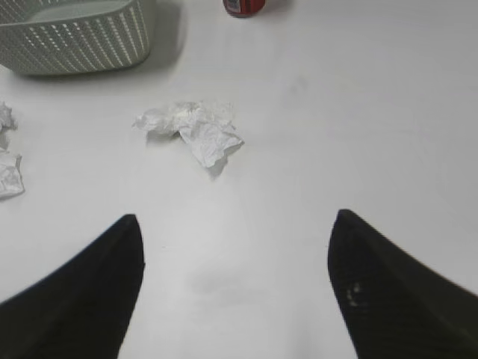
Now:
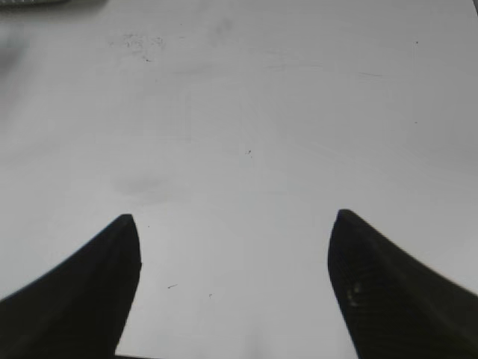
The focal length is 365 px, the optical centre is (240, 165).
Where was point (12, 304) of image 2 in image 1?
on the gripper
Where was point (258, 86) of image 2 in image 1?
[338, 163]
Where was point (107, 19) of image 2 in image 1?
[177, 84]
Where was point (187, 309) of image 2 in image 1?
out of view
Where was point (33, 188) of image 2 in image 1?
hidden
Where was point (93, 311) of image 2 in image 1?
on the gripper
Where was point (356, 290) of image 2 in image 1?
on the gripper
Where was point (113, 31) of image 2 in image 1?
[183, 98]
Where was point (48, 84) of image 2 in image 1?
[120, 162]
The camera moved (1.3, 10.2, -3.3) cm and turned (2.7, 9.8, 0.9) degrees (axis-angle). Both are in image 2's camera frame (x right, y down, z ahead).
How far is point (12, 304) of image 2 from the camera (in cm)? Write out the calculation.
Match in image 1: it moves with the camera, so can't triangulate
Depth ≈ 7.1 cm
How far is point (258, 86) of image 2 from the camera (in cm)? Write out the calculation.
Match in image 1: (338, 163)
Lens distortion: small
Without the rotation = (338, 163) rotated by (-2.7, -9.8, -0.9) degrees = (274, 179)
Parallax in y = 179 - 86 = 93 px
Pixels from centre = 179 - 165 = 14 px
Depth = (focal length × move down - pixels from centre × move ahead) / parallax = (365 × 10.2 - 14 × (-3.3)) / 93 = (3723 - (-46.2)) / 93 = 3769.2 / 93 = 40.5 cm
